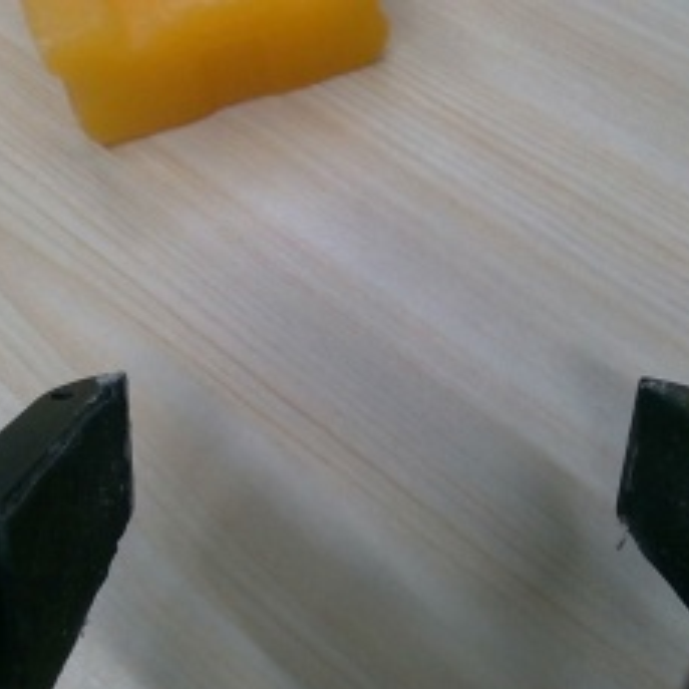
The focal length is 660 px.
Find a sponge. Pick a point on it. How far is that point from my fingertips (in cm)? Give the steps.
Where the fingertips would meet: at (363, 411), depth ≈ 11.2 cm
Sponge: at (203, 52), depth ≈ 13.3 cm
Forward = object depth - fingertip depth = 13.3 - 11.2 = 2.1 cm
Right of the fingertips ≈ -3.1 cm
Down from the fingertips ≈ -7.1 cm
Total distance = √(forward² + right² + down²) = √(2.1² + (-3.1)² + (-7.1)²) = 8.0 cm
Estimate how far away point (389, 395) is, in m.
0.129
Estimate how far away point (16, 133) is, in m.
0.146
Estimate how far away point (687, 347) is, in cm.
12.8
